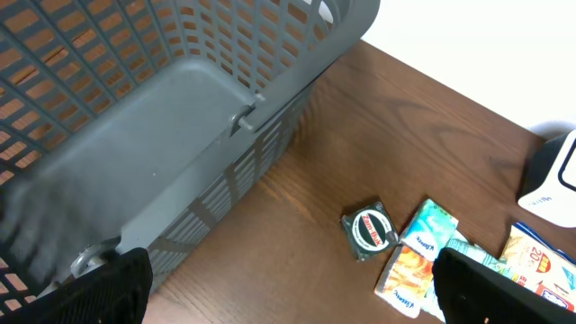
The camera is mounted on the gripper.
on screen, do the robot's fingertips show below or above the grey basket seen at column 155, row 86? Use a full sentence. The robot's fingertips appear below the grey basket seen at column 155, row 86 in the photo.
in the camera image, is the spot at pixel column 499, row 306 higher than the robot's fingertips No.
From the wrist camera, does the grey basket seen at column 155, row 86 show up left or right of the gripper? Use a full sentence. From the hand's current position, the grey basket seen at column 155, row 86 is to the left.
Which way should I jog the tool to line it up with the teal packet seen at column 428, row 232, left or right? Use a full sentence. With respect to the fingers, the teal packet seen at column 428, row 232 is located on the right.
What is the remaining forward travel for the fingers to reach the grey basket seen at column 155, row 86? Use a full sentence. Along the gripper's pointing direction, the grey basket seen at column 155, row 86 lies ahead of the fingertips by 38 cm.
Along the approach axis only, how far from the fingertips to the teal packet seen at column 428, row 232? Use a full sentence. Looking down the gripper's axis, the fingertips are behind the teal packet seen at column 428, row 232 by 25 cm.
